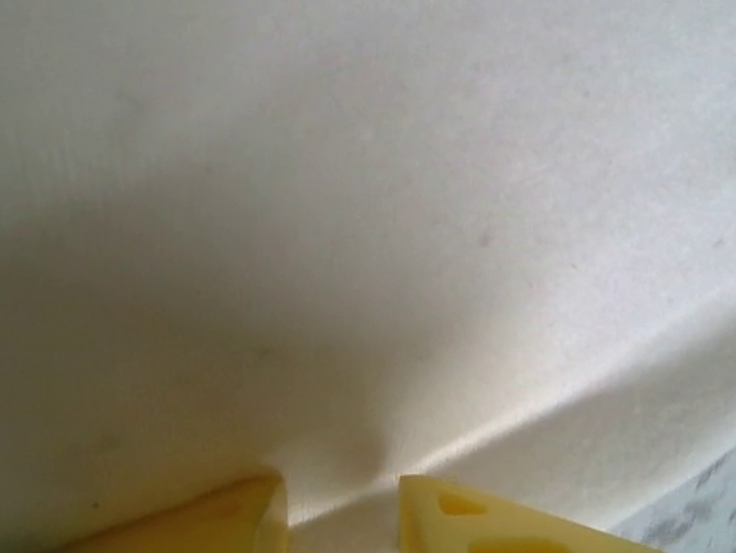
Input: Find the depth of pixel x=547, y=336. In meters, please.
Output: 0.107 meters
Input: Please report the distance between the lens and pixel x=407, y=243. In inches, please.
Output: 3.2 inches
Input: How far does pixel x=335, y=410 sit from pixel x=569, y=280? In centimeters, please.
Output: 4.4 centimeters
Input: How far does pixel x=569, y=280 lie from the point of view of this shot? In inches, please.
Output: 4.0 inches
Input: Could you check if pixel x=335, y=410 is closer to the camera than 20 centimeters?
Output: Yes
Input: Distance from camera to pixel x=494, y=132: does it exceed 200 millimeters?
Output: No
